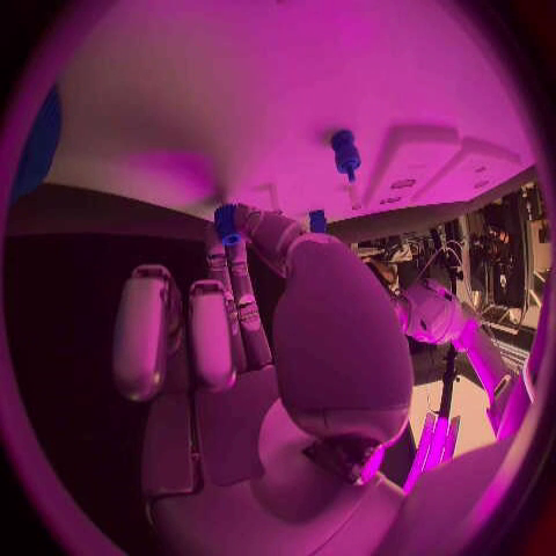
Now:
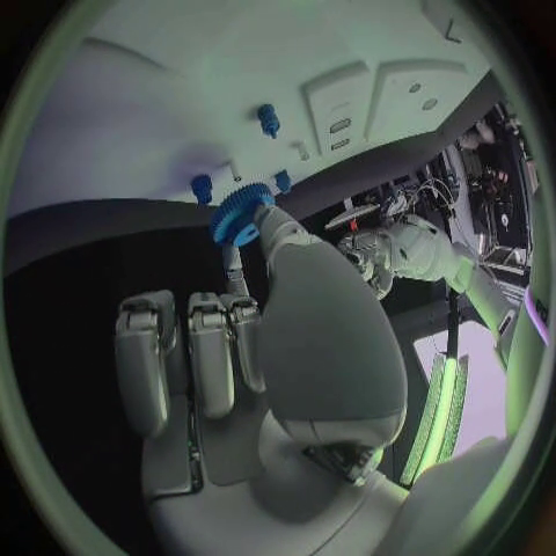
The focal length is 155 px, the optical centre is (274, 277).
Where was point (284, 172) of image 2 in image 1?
[321, 212]
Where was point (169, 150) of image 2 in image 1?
[196, 143]
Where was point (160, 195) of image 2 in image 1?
[169, 203]
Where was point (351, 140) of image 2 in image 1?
[401, 199]
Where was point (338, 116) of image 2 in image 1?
[408, 174]
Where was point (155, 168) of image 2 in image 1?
[169, 166]
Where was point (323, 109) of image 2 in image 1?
[402, 163]
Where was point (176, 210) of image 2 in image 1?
[186, 223]
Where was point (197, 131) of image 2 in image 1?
[247, 129]
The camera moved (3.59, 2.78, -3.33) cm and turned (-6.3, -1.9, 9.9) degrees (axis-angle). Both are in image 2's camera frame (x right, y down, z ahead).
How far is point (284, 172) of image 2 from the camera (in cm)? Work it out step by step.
Same point in image 1: (321, 212)
Lens distortion: too large to triangulate
Estimated depth ~ 19.4 cm
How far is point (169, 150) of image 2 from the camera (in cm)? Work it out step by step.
Same point in image 1: (196, 143)
Lens distortion: too large to triangulate
Estimated depth ~ 8.8 cm
